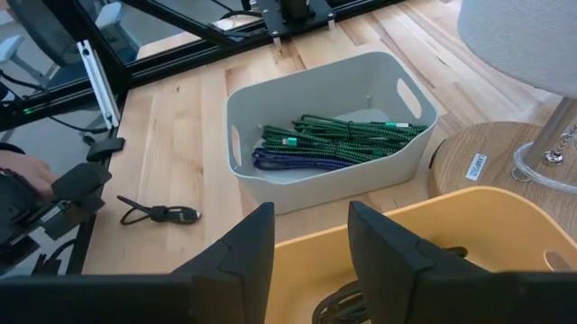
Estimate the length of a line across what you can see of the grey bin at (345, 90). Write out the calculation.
True size ≈ 15.3 cm
Opposite edges: (314, 68), (349, 196)
Apparent size = √((349 - 314)² + (196 - 68)²) = 133 px
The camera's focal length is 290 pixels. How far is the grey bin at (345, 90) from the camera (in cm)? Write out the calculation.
Depth = focal length × true size / apparent size = 290 × 15.3 / 133 = 33.4 cm
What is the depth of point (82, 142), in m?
0.50
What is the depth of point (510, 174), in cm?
25.6
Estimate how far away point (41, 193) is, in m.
0.28
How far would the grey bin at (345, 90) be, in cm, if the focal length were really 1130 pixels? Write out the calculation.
Depth = focal length × true size / apparent size = 1130 × 15.3 / 133 = 130.0 cm
